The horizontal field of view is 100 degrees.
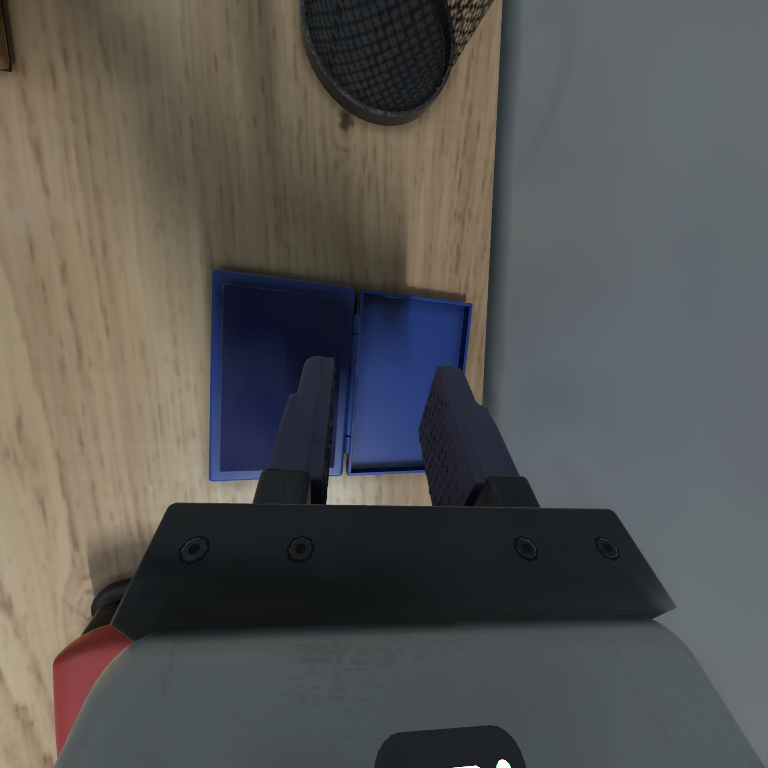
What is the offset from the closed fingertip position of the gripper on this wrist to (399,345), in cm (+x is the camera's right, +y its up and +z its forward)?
(1.1, 3.0, 6.5)

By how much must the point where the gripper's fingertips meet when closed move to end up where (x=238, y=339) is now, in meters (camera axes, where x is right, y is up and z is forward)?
(-0.071, 0.028, 0.028)

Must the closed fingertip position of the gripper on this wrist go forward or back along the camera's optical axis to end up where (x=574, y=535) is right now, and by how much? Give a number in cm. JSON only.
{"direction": "back", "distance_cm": 6.5}

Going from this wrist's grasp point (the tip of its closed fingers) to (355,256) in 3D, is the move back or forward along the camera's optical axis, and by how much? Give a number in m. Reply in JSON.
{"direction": "forward", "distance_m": 0.053}

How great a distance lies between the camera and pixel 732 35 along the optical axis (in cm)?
10.4

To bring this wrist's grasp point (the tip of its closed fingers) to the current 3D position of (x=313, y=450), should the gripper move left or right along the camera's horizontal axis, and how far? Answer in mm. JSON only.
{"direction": "left", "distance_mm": 17}

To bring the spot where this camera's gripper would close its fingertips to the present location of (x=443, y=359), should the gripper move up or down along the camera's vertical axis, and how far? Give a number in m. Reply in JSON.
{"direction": "up", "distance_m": 0.022}

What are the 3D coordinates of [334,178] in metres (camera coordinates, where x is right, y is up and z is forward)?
(-0.027, 0.113, 0.175)

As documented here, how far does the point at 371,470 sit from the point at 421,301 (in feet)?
0.357

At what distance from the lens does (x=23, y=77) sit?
134 millimetres

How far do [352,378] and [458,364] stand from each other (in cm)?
7.3

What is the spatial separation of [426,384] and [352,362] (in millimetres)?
53

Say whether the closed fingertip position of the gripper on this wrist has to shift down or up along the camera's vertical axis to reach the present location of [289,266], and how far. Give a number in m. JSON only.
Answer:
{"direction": "up", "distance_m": 0.070}

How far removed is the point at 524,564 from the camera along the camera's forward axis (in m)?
0.060

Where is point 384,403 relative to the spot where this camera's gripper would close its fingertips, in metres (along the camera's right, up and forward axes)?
(0.002, -0.006, 0.067)

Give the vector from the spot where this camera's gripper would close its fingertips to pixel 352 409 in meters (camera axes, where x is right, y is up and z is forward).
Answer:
(-0.017, -0.009, 0.053)

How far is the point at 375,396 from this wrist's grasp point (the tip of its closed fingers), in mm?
65

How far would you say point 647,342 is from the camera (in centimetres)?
13.1

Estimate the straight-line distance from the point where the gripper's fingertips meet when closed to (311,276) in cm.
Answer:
9.0

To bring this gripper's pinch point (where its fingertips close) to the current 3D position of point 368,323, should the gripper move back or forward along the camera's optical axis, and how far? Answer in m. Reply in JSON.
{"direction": "forward", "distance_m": 0.057}
